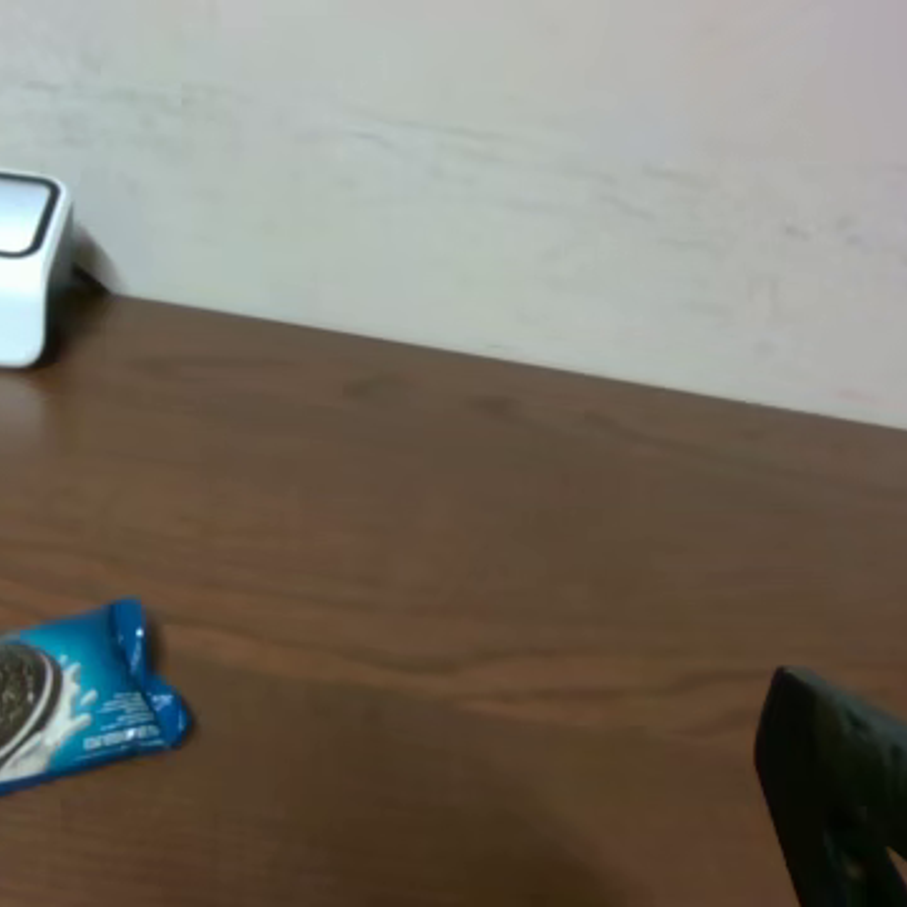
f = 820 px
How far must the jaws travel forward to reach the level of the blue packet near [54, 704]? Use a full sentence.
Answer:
The approach depth from the fingertips to the blue packet near [54, 704] is about 127 millimeters.
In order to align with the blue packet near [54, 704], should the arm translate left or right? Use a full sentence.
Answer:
The blue packet near [54, 704] lies to the gripper's left.
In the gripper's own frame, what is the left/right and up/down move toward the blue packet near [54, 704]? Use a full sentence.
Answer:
To center the blue packet near [54, 704] on the tool axis, the gripper moves 89 millimeters to the left and 108 millimeters down.
